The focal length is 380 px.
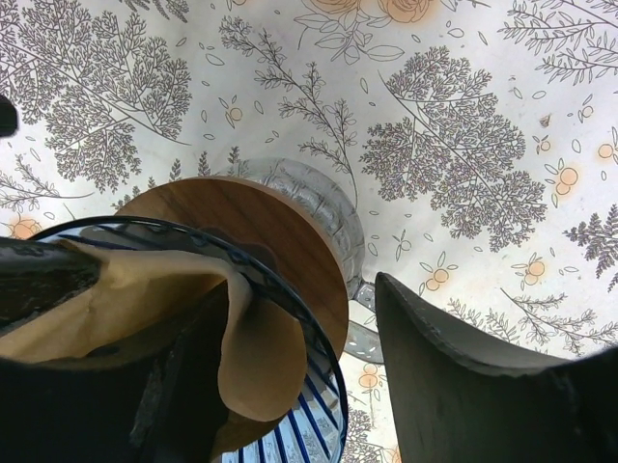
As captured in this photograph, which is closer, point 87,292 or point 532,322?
point 87,292

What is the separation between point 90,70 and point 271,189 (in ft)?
0.541

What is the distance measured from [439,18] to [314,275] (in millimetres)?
166

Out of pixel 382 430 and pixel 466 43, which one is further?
pixel 382 430

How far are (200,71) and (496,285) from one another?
227 millimetres

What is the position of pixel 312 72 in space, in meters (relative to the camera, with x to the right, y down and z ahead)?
(0.000, -0.094, 0.217)

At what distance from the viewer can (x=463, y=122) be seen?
0.220 m

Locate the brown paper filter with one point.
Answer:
[261, 357]

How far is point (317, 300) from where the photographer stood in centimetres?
14.0

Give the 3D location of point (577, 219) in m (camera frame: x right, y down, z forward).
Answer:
(0.165, -0.010, 0.232)

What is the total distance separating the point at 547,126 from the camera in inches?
8.63

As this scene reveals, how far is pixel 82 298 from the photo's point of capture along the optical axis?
0.086 metres

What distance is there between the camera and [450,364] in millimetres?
69

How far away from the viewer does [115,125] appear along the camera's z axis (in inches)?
8.99

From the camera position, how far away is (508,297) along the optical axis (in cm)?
24.8

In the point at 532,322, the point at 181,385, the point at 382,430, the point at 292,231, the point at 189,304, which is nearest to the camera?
the point at 181,385

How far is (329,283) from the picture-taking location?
0.138m

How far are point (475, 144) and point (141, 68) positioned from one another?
20.2 centimetres
